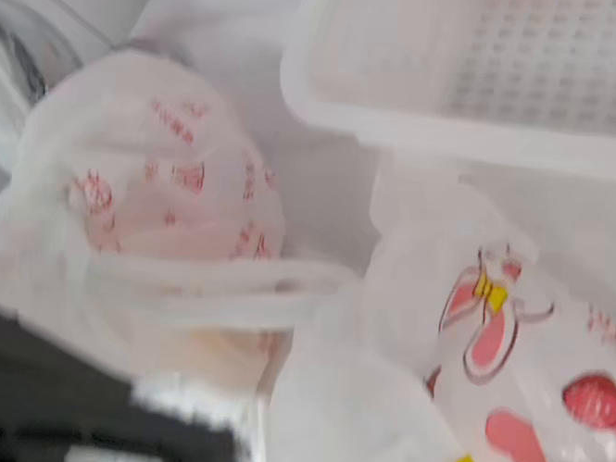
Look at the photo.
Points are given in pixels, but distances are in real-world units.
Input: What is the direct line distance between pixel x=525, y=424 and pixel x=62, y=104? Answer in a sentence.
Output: distance from pixel x=525, y=424 to pixel x=62, y=104 is roughly 29.3 cm
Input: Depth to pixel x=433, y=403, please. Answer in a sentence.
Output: Relative to the camera, pixel x=433, y=403 sits at a depth of 25.1 cm.
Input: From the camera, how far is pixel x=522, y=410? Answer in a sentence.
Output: The distance between the lens and pixel x=522, y=410 is 23.6 cm.
